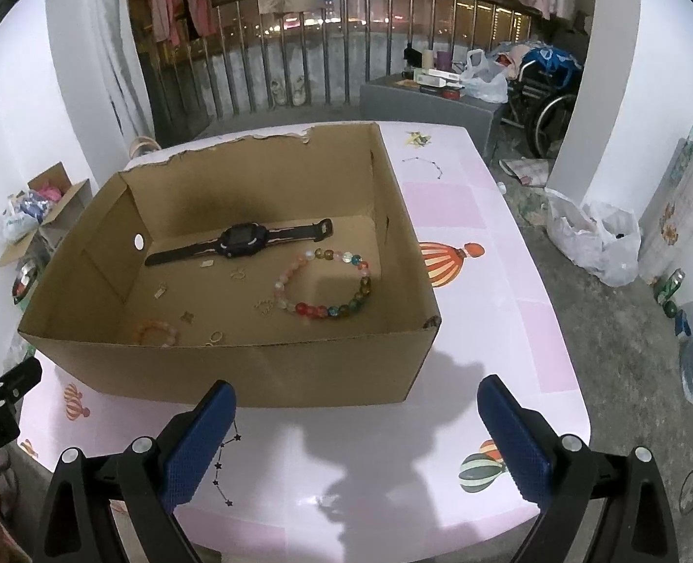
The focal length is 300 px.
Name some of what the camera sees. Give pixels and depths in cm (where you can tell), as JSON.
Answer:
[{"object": "black watch", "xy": [241, 239], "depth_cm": 30.5}, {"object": "pink table", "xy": [460, 210], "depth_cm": 34.0}, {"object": "multicoloured bead bracelet", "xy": [328, 283]}, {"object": "peach bead bracelet", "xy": [158, 330]}, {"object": "open cardboard box", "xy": [241, 371], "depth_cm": 13.7}]

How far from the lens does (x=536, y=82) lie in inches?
41.29

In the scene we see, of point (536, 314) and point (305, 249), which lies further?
point (305, 249)

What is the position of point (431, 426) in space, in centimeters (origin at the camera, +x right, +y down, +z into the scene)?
(6.1, 10.3, 19.1)

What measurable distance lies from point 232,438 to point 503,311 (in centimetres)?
25.6

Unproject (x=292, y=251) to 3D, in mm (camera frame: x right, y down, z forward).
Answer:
(-56, -32, 308)

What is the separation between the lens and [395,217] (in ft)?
0.575

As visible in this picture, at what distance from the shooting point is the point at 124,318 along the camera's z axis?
0.266 m

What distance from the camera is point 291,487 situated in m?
0.167

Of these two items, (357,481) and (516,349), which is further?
(516,349)

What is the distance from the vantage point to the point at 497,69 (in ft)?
2.920

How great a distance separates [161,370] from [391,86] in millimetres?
1251

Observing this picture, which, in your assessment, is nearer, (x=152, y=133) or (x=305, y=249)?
(x=305, y=249)

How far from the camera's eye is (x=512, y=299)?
0.260 meters

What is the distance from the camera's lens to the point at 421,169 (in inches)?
15.74

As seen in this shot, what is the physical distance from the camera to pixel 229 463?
17.6cm

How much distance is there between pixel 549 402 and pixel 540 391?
0.013 meters

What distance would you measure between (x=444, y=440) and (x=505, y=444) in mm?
126
